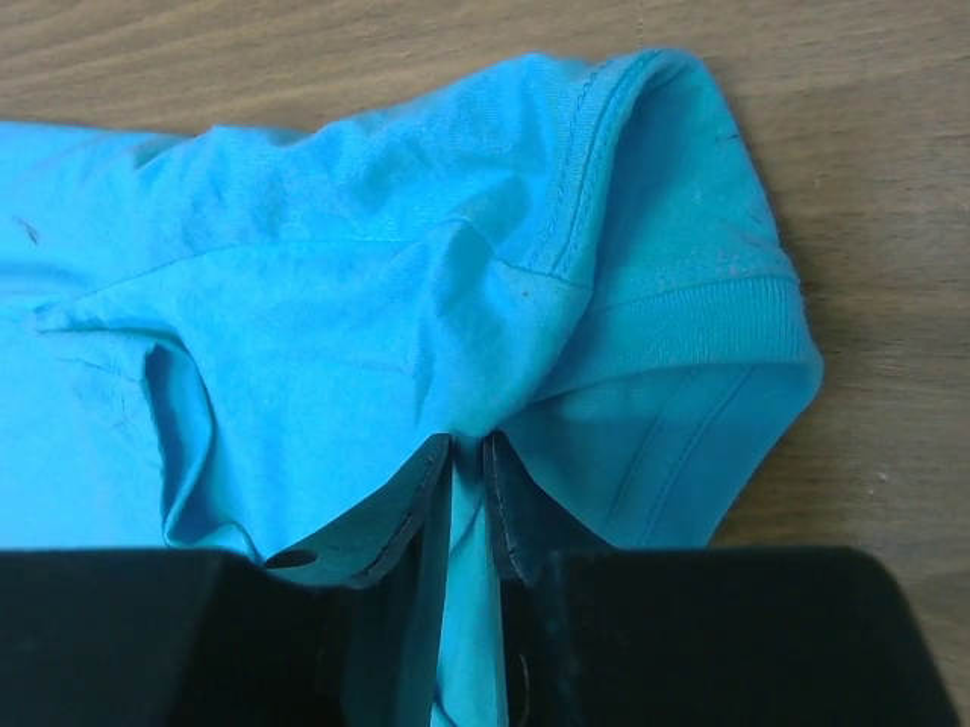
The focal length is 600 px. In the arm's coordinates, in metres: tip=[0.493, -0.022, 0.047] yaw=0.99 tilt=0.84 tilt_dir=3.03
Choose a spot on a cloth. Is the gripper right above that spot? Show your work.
Cloth: pixel (531, 250)
Where the gripper would land: (467, 445)
Offset right in the image: about 0.019 m
Offset up in the image: about 0.047 m
Image right, in the arm's axes = (cos(yaw), sin(yaw)) = (cos(0.99), sin(0.99)) = (0.549, 0.836)
Image up, in the arm's axes = (-sin(yaw), cos(yaw)) = (-0.836, 0.549)
Move = offset right * image right + offset up * image up = 0.019 * (0.549, 0.836) + 0.047 * (-0.836, 0.549) = (-0.029, 0.042) m
Target = tip + move = (0.493, -0.022) + (-0.029, 0.042) = (0.464, 0.020) m
Distance to move = sqrt((-0.029)^2 + 0.042^2) = 0.051 m
Lined up (within 0.02 m)? 0.051 >= 0.02, so no
